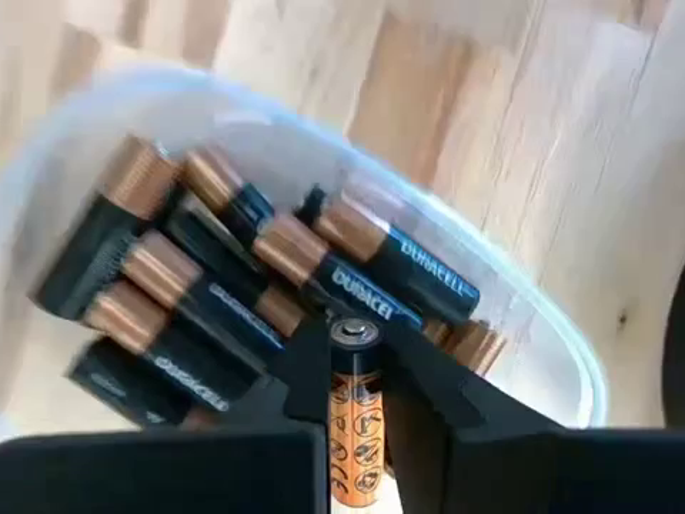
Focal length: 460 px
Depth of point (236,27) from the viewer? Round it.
14 centimeters.

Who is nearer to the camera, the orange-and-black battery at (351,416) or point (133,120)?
That would be the orange-and-black battery at (351,416).

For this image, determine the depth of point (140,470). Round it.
Point (140,470) sits about 3 centimeters away.

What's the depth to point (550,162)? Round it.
The depth is 16 centimeters.

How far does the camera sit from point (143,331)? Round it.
Maybe 12 centimeters.

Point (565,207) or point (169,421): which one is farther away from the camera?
Looks like point (565,207).

